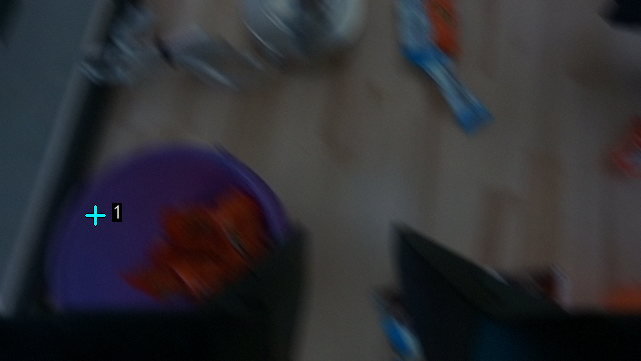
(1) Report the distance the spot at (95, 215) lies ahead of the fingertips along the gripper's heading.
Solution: Looks like 10.6 cm.
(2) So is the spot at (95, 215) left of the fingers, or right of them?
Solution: I'm going with left.
